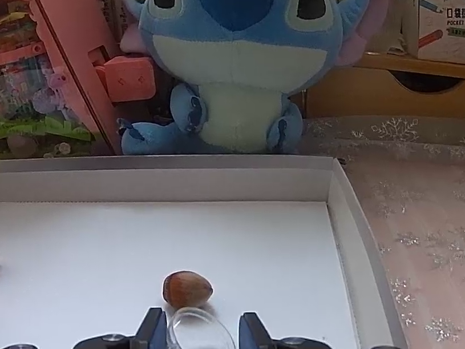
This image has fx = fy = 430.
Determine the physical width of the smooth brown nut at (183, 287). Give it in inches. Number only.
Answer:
0.9
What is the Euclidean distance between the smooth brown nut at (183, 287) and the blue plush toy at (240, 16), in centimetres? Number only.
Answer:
17.0
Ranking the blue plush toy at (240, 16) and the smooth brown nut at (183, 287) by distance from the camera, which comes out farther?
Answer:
blue plush toy
